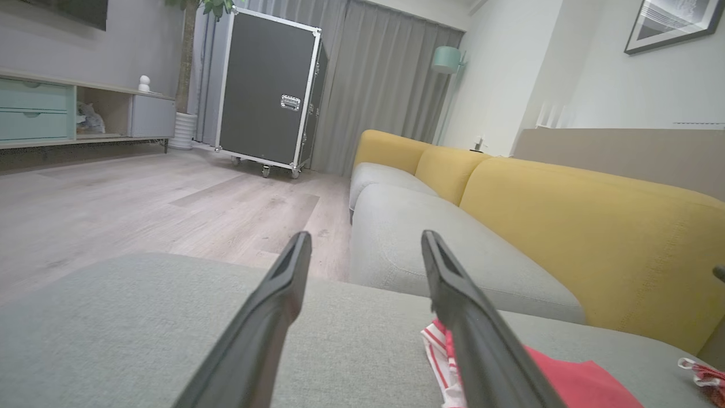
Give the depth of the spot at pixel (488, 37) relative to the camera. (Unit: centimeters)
That's 266.3cm.
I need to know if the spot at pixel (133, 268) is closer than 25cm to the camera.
No
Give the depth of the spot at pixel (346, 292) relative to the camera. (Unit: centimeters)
Depth: 41.3cm.
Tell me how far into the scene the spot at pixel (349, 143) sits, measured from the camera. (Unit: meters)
Somewhere near 3.649m.
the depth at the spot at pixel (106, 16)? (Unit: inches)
Maybe 75.5in.
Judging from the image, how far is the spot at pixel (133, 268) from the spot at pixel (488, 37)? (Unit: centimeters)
Around 320.4cm, point to point.
